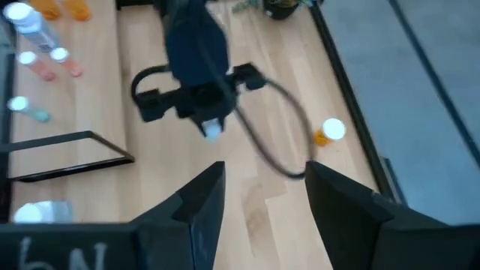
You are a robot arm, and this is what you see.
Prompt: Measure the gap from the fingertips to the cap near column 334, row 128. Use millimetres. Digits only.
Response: 412

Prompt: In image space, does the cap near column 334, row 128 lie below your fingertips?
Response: no

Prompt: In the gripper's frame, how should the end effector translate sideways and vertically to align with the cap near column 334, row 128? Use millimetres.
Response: right by 176 / down by 105

